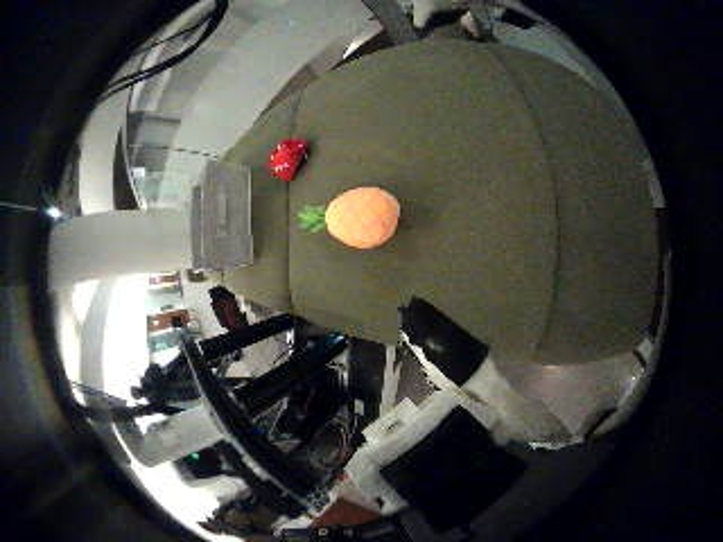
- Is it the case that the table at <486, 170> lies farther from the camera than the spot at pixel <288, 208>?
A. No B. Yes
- A. No
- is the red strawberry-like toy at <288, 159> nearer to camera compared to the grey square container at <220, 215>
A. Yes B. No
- A. Yes
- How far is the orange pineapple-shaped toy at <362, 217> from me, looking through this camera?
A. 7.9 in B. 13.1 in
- A. 7.9 in
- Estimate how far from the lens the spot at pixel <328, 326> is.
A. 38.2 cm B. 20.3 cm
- A. 38.2 cm
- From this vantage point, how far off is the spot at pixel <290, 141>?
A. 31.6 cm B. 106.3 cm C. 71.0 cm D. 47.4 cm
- A. 31.6 cm
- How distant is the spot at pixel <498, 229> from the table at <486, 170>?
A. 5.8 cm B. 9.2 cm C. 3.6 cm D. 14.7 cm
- B. 9.2 cm
